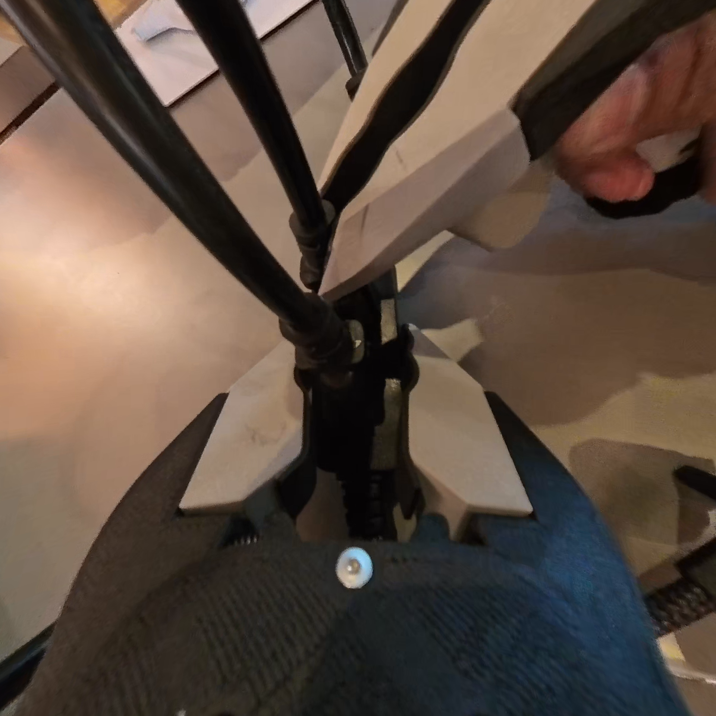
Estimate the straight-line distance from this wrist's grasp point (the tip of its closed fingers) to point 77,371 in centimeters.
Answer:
18.2

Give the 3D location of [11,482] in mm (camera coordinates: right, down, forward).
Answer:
(-203, 73, 176)

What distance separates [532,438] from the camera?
0.256 ft

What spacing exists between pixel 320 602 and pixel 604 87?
0.340 feet

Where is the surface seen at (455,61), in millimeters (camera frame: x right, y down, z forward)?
(22, -66, 67)

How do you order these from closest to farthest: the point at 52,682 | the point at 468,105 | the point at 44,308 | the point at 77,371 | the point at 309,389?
the point at 52,682 → the point at 468,105 → the point at 309,389 → the point at 77,371 → the point at 44,308

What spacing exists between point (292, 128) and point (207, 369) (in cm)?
14.1

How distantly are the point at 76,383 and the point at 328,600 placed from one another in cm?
22.3

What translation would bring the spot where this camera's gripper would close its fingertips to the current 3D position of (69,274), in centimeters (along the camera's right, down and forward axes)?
(-20.6, -4.5, 6.2)

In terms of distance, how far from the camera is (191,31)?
0.259 m

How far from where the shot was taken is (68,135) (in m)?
0.259

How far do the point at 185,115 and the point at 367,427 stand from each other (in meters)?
0.287

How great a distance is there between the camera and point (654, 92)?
68 mm

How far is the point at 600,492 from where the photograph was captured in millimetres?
122

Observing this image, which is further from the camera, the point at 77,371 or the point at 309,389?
the point at 77,371

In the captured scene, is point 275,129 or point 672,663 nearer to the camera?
point 275,129

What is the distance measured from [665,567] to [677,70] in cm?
15.4

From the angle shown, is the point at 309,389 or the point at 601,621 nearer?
the point at 601,621

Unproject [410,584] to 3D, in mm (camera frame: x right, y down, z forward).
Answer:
(8, 36, 48)

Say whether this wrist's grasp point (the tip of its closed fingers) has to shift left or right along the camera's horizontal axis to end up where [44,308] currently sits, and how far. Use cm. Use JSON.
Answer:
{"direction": "left", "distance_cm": 21.9}

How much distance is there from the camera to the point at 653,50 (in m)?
0.064

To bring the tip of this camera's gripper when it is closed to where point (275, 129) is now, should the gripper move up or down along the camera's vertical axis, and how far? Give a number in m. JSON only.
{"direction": "up", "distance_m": 0.034}

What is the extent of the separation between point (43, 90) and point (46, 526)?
0.391 meters

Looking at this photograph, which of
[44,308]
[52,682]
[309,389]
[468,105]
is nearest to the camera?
[52,682]

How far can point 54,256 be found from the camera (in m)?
0.222

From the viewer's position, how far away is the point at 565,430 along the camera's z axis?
13.0cm

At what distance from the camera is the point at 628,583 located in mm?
52
